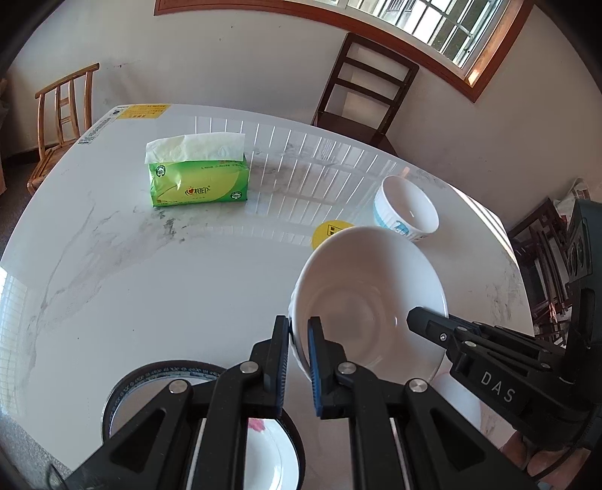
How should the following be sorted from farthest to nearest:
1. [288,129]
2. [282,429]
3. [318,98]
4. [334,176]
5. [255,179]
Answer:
[318,98], [288,129], [334,176], [255,179], [282,429]

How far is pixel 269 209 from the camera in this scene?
31.7cm

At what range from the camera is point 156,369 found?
164 mm

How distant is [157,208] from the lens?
270mm

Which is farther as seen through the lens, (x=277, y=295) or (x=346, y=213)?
(x=346, y=213)

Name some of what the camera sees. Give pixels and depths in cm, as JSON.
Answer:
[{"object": "large plain white bowl", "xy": [371, 294], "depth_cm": 17.5}, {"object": "white marble table", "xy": [151, 271], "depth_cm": 23.0}, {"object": "green tissue pack", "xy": [198, 177], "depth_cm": 24.8}]

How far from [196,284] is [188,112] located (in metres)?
0.411

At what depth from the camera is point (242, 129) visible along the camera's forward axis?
40.0 centimetres

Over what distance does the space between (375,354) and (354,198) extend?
0.922 ft

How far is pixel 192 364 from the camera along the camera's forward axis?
0.578 ft

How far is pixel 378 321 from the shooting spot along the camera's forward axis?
0.173 meters

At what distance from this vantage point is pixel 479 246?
44.9 cm

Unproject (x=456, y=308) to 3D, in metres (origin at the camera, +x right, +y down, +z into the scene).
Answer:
(0.280, 0.084, 0.328)

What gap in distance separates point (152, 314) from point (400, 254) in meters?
0.246

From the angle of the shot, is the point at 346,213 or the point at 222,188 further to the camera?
the point at 346,213

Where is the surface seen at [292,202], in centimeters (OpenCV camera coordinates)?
(-0.6, -8.6, 33.4)

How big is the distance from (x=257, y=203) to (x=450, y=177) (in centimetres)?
140.0

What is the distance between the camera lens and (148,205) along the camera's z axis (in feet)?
0.879
